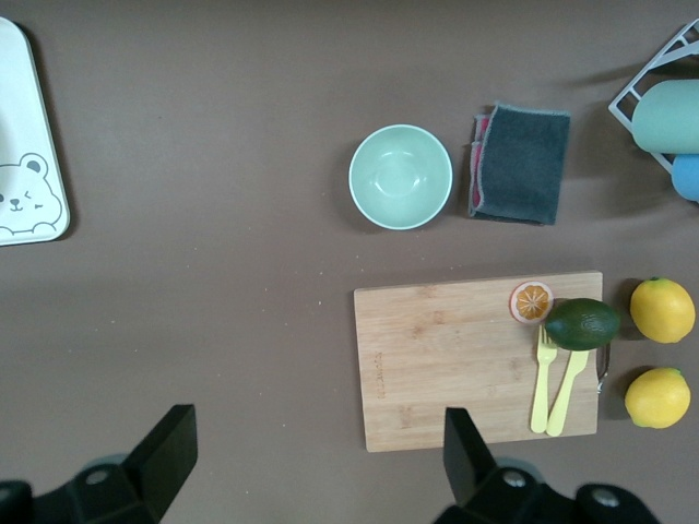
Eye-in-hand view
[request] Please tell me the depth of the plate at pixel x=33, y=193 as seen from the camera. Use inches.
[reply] 21.2 in
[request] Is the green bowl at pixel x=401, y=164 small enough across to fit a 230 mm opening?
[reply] yes
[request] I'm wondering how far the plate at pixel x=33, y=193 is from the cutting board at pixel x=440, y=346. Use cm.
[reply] 56.8 cm
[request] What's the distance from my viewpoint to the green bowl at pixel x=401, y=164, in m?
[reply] 0.522 m
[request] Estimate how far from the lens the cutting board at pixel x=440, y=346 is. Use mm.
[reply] 569 mm
